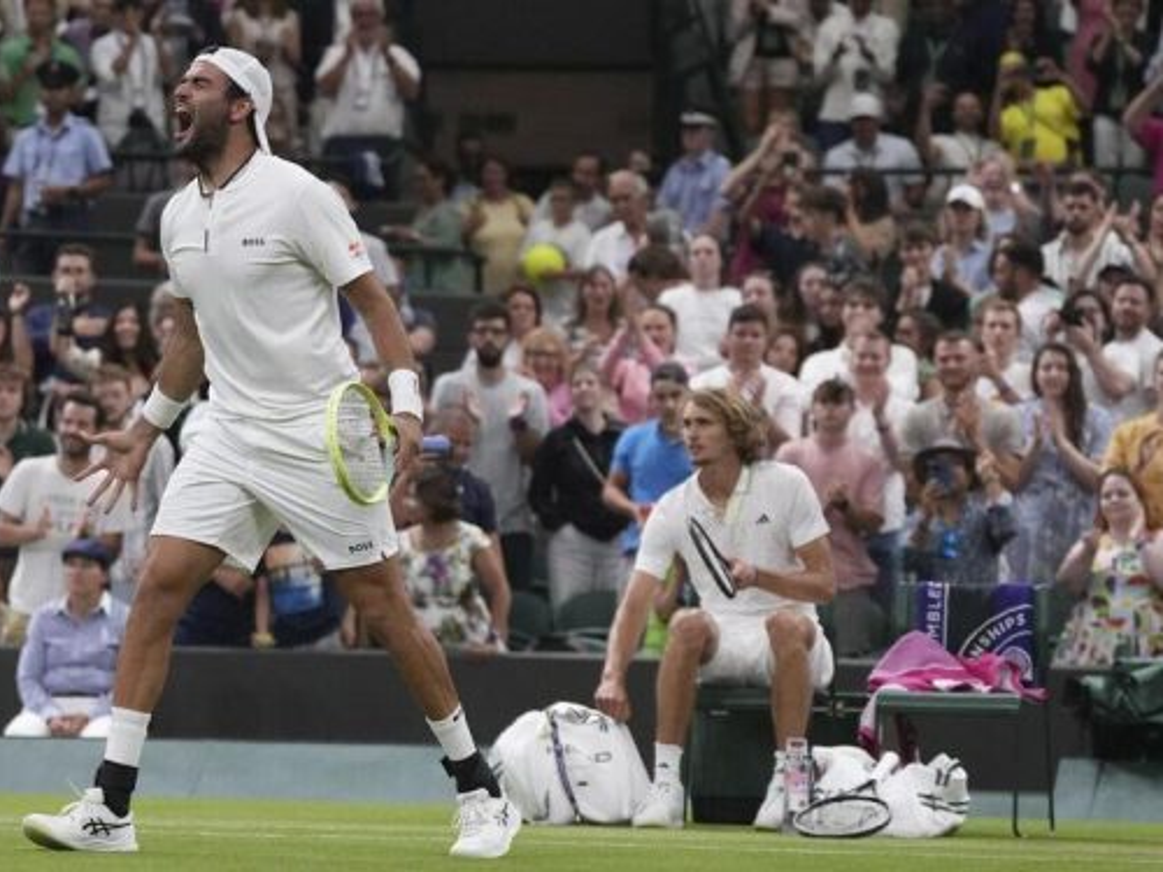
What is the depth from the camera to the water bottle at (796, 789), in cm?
1327.3
